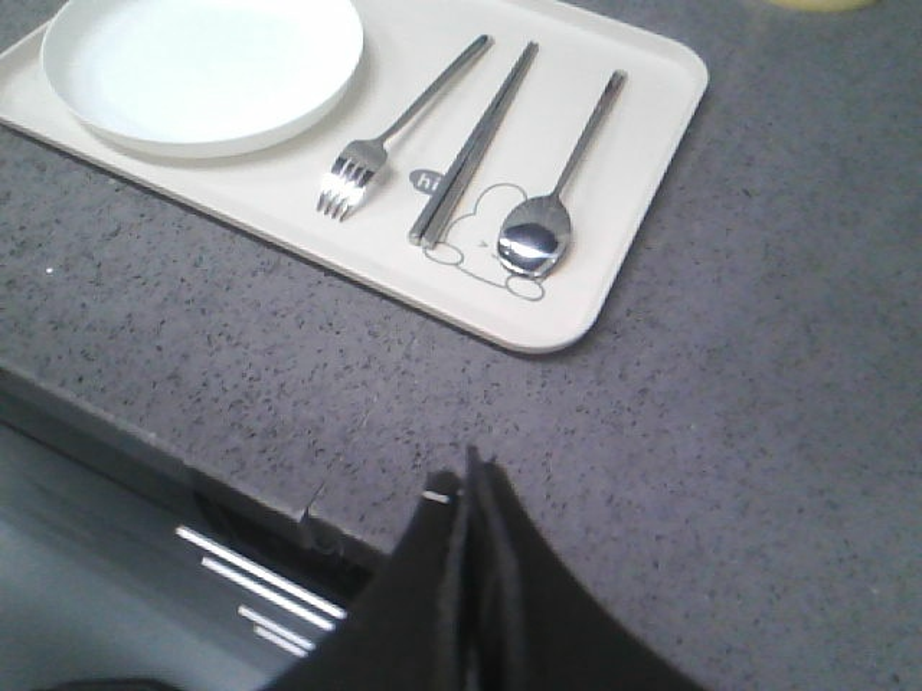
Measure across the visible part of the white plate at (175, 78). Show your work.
Actual span ~ 17.2 cm
Edges: (48, 78), (349, 78)
Apparent span = 349 - 48 = 301 px
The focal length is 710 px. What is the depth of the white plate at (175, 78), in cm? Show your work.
Distance from the camera = focal length * actual span / apparent span = 710 * 17.2 / 301 = 40.6 cm
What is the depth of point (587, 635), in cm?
6.9
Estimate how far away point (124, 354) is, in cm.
32.6
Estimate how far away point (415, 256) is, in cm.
36.8
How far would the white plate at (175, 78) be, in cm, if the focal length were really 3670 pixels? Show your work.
Distance from the camera = focal length * actual span / apparent span = 3670 * 17.2 / 301 = 209.7 cm
